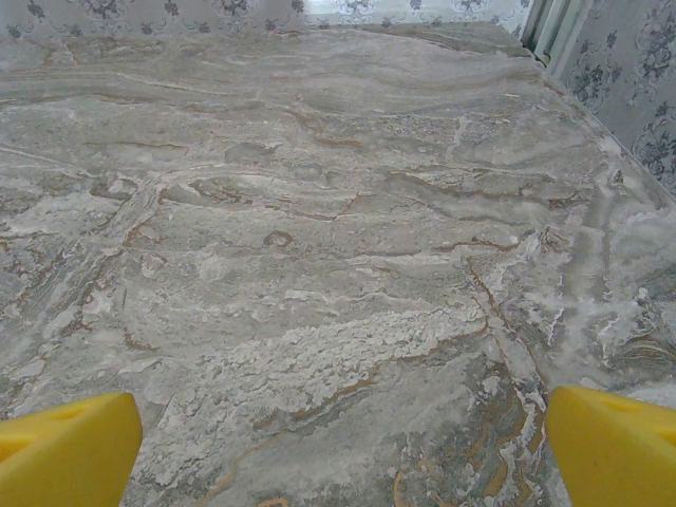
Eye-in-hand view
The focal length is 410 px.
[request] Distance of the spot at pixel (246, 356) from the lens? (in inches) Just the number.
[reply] 6.7
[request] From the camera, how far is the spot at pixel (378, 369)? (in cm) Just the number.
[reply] 16.9
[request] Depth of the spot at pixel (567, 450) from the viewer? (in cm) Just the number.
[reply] 8.7
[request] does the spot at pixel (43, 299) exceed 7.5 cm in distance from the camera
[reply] yes
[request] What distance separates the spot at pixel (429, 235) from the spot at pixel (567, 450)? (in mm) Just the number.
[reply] 142
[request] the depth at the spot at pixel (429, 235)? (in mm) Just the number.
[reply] 219
